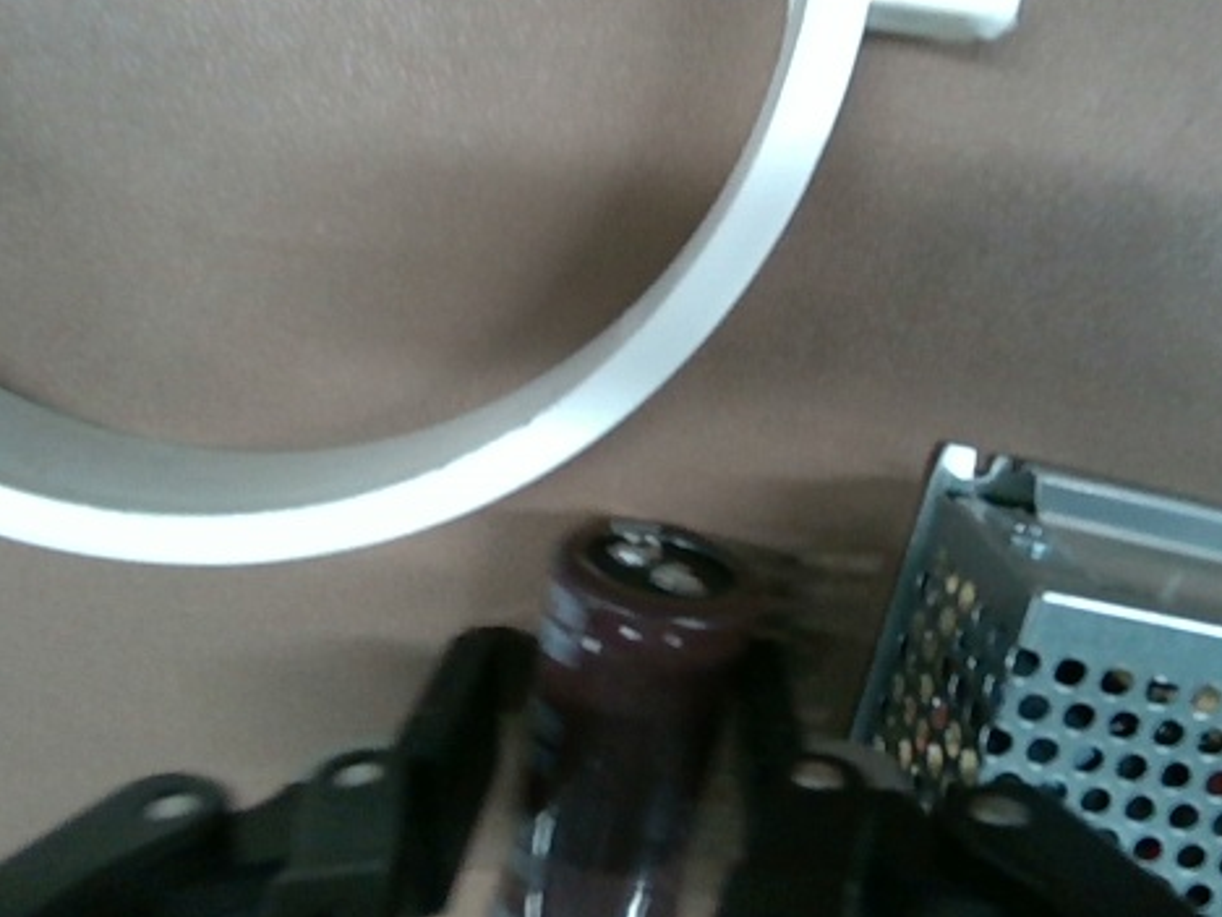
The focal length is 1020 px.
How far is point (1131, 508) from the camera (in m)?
0.153
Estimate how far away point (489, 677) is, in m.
0.153
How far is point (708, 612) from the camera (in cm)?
13.4
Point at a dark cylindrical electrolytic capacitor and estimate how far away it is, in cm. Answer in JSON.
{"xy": [651, 610], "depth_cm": 13.1}
